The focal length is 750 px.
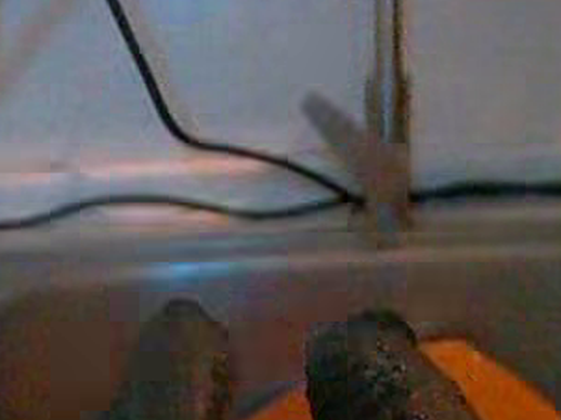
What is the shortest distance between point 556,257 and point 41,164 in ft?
1.09

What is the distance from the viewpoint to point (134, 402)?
7.3 centimetres

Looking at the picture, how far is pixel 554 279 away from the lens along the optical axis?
42.6cm

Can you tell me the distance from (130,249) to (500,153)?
255 millimetres

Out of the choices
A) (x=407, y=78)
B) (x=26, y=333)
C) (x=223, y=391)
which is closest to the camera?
(x=223, y=391)

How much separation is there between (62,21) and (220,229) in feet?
0.55

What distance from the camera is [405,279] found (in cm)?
42.8

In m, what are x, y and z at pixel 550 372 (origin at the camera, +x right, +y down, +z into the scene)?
(0.155, 0.094, 0.432)

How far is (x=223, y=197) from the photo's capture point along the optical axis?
0.50 metres

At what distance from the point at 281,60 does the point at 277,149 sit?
58mm

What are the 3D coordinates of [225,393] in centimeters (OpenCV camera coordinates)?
(-0.6, 2.0, 8.2)

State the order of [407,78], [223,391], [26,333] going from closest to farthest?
[223,391]
[26,333]
[407,78]

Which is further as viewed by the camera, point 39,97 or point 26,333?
point 39,97

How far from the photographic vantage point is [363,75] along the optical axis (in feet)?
1.62

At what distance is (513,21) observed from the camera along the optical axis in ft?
1.62

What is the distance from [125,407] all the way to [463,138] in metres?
0.47

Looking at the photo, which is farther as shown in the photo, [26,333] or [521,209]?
[521,209]

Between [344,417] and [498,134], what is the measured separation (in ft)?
1.51

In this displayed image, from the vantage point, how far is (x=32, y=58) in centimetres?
48.7

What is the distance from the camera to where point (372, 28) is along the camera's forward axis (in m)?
0.48

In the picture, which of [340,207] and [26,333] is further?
[340,207]

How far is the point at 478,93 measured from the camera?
50.6 centimetres

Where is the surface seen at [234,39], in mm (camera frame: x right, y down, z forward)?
(-30, -108, 486)
